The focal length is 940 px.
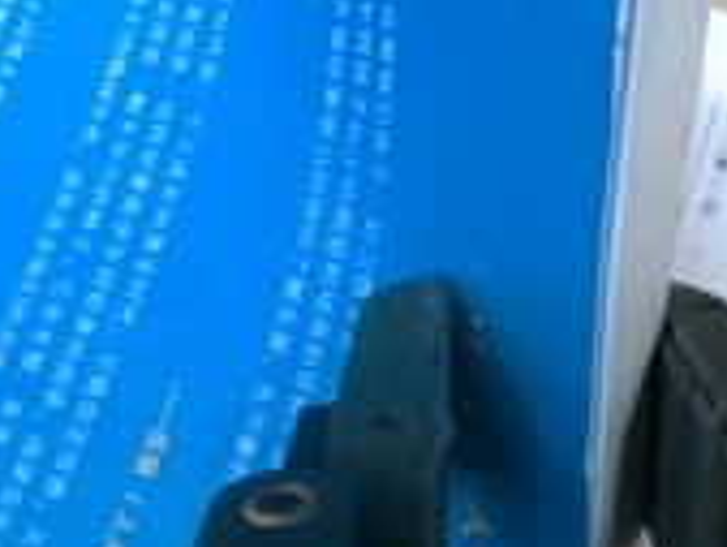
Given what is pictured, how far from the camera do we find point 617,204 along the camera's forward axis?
87mm

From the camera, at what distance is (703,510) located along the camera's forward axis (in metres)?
0.077

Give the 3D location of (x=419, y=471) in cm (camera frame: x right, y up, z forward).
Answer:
(0.5, -1.6, 7.7)

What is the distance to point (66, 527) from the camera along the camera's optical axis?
17.2 centimetres

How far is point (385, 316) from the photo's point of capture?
4.19 inches

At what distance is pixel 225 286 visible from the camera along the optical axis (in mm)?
176

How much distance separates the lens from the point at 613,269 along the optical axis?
8.8 centimetres

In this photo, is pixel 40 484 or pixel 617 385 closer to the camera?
pixel 617 385

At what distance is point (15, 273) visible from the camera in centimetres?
19.0

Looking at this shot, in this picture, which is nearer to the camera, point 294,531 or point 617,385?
point 294,531

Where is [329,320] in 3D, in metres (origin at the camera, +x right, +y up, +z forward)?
(-0.006, -0.009, 0.168)

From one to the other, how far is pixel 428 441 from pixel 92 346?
118 millimetres

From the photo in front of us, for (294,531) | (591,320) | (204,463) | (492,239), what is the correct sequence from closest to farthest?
(294,531), (591,320), (492,239), (204,463)

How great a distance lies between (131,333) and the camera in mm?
180

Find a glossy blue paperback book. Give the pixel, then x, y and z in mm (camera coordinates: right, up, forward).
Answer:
(75, 213), at (-56, 12, 189)

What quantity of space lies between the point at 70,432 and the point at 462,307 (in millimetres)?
91

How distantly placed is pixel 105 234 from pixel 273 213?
0.113 ft
